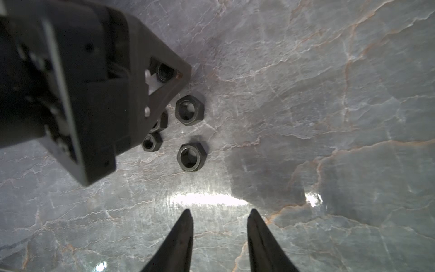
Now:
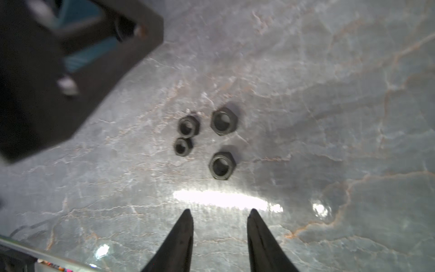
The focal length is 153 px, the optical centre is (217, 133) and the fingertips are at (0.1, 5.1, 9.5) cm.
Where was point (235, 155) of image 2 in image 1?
[205, 145]
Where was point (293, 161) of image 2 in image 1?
[263, 144]
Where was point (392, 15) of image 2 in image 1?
out of view
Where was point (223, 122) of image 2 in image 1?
[190, 112]
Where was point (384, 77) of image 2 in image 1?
[343, 48]
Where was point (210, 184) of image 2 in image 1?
[183, 178]
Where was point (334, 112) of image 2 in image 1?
[299, 90]
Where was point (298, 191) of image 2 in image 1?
[270, 175]
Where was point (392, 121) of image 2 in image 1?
[355, 92]
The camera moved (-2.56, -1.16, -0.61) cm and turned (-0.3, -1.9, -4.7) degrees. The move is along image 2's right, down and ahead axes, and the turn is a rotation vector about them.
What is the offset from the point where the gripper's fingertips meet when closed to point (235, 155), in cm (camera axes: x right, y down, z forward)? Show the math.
In image 1: (205, 145)
Lens distortion: small
Corrected for the turn = (205, 145) rotated by (0.3, 1.9, 4.7) degrees = (209, 143)
Parallax in x = 209 - 235 = -26 px
Pixels from centre = 209 - 217 = -8 px
Depth = (focal length × move right - pixels from centre × move ahead) / parallax = (153 × (-2.56) - (-8) × (-0.61)) / (-26) = (-391.68 - 4.88) / (-26) = -396.56 / (-26) = 15.3 cm
Right of the camera = (x - centre x) × depth / focal length = (235 - 217) × 15.3 / 153 = 1.8 cm
Down from the camera = (y - centre y) × depth / focal length = (155 - 133) × 15.3 / 153 = 2.2 cm
Offset = (right, down, depth) - fingertips = (1.8, 2.2, 15.3) - (0.1, 5.1, 9.5) = (1.7, -2.9, 5.8) cm
Is that point where the fingertips would close? no
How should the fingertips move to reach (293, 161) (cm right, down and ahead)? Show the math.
In image 1: (263, 144)
Lens distortion: small
Corrected for the turn = (263, 144) rotated by (0.3, 1.9, 4.7) degrees = (268, 147)
Parallax in x = 268 - 293 = -25 px
Pixels from centre = 268 - 217 = 51 px
Depth = (focal length × move right - pixels from centre × move ahead) / parallax = (153 × (-2.56) - 51 × (-0.61)) / (-25) = (-391.68 - (-31.11)) / (-25) = -360.57 / (-25) = 14.4 cm
Right of the camera ≈ 7.2 cm
Down from the camera ≈ 2.4 cm
Offset = (right, down, depth) - fingertips = (7.2, 2.4, 14.4) - (0.1, 5.1, 9.5) = (7.1, -2.7, 4.9) cm
Is that point where the fingertips would close? no
